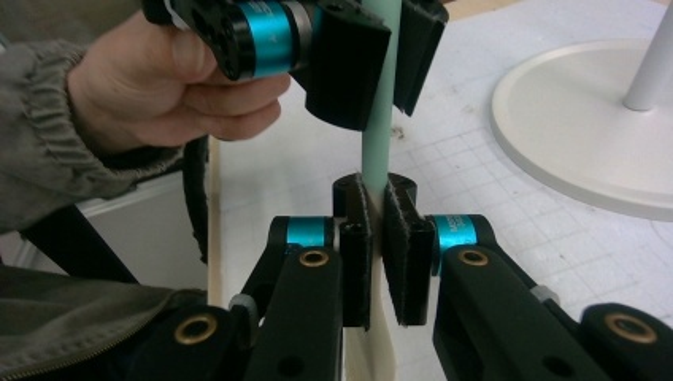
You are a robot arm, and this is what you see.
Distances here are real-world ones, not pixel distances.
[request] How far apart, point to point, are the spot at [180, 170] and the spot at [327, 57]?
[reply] 146.7 centimetres
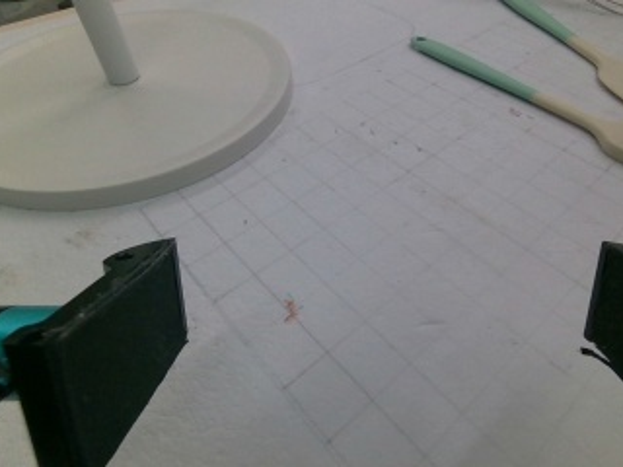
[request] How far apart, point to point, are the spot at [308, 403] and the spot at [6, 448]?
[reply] 9.4 centimetres
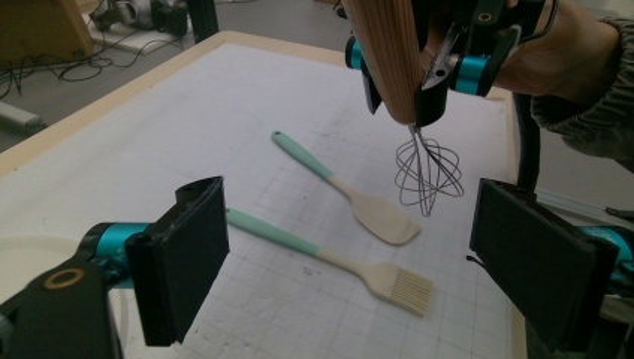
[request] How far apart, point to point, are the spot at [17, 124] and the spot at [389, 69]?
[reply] 180.3 centimetres
